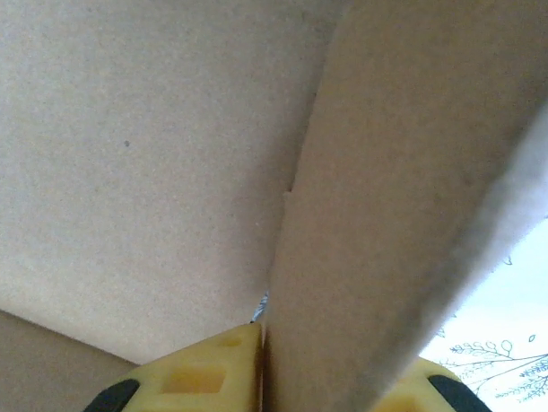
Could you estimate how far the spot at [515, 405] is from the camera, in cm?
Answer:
Around 11.2 centimeters
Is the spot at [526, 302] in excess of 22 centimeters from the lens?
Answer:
Nope
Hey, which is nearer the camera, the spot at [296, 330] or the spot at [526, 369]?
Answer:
The spot at [296, 330]
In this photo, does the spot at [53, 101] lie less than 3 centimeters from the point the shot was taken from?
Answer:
Nope
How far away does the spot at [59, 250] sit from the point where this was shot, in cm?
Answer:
Around 11.4 centimeters
